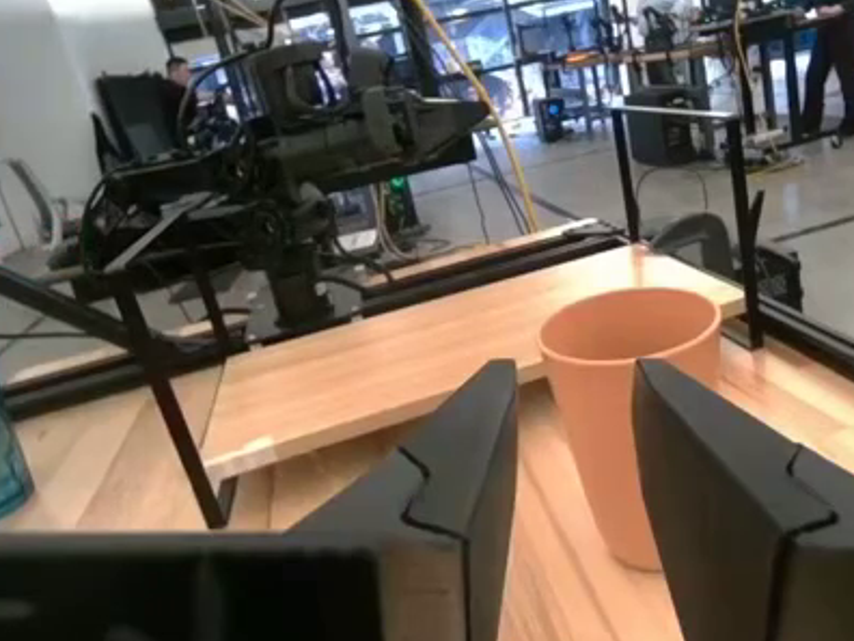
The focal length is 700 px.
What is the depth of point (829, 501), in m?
0.064
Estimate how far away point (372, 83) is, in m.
0.670
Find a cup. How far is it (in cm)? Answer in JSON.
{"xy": [632, 324], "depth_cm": 36.4}
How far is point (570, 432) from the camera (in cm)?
33.0
